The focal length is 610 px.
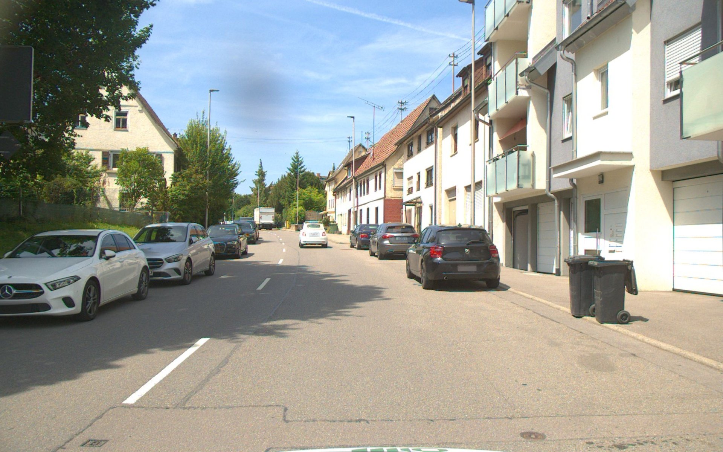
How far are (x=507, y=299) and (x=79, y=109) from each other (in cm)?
1741

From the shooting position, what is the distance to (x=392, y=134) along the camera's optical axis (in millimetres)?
52451

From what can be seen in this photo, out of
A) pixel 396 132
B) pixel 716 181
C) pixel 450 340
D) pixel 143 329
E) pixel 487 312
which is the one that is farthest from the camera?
pixel 396 132

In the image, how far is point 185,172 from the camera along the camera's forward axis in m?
38.5

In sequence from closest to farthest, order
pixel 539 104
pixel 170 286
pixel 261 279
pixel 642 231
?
1. pixel 642 231
2. pixel 170 286
3. pixel 261 279
4. pixel 539 104

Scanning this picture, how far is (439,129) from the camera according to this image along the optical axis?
33.7 metres

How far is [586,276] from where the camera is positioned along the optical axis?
9.73 metres

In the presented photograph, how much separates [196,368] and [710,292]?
10.4 m

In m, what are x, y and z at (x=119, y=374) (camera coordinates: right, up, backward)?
(-2.56, -1.49, -6.28)

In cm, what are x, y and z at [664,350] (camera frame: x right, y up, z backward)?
(364, -150, -744)

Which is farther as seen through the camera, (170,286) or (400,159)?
(400,159)

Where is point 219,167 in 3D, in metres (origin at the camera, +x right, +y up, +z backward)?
(-10.13, 3.58, -41.61)

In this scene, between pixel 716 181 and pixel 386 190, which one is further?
pixel 386 190

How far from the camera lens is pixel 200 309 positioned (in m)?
11.0

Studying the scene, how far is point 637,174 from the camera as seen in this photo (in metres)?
13.3

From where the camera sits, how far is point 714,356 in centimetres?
683

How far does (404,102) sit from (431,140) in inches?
679

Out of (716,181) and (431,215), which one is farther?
(431,215)

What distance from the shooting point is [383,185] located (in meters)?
44.0

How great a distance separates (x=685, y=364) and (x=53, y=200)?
1032 inches

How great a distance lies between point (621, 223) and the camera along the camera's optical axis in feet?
45.7

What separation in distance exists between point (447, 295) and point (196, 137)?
1284 inches

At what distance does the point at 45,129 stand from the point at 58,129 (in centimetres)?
43
